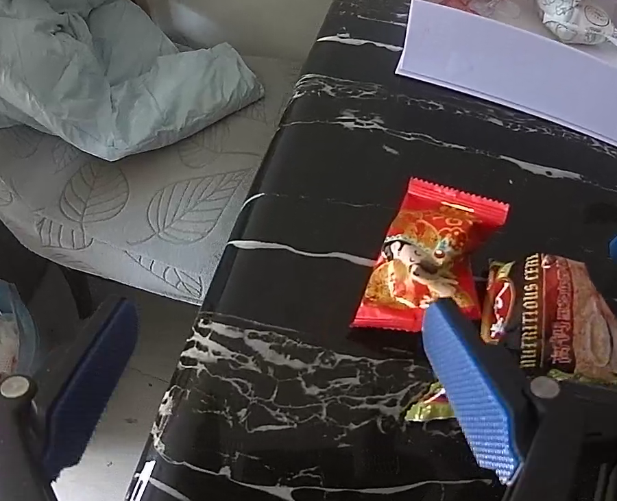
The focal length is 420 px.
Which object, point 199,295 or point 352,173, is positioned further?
point 199,295

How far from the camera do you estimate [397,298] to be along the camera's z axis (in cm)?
17.5

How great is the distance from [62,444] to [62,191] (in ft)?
1.874

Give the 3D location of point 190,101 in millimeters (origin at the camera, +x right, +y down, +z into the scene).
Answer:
(-180, -224, 593)

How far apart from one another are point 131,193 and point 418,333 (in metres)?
0.500

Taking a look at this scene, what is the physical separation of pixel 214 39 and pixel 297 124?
0.675m

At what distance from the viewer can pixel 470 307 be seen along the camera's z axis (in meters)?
0.154

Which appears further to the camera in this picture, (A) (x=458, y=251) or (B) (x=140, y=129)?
(B) (x=140, y=129)

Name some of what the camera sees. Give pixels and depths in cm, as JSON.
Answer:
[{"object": "open white box", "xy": [542, 72], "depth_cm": 22.5}, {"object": "gold cereal sachet", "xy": [570, 323], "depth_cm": 12.7}, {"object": "red snack packet", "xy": [436, 264], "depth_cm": 17.0}, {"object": "black marble table", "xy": [295, 401], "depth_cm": 16.5}]

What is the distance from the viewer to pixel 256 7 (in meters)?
0.699

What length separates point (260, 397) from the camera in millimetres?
166

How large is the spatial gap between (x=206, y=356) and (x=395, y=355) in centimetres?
8.0

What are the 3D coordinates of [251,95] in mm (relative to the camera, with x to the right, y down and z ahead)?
(-93, -252, 650)

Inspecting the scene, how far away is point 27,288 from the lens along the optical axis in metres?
0.748

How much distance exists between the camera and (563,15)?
10.93 inches

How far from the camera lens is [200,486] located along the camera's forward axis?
0.145 metres

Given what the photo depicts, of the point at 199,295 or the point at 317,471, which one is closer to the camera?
the point at 317,471

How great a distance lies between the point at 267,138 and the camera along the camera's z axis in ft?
2.063
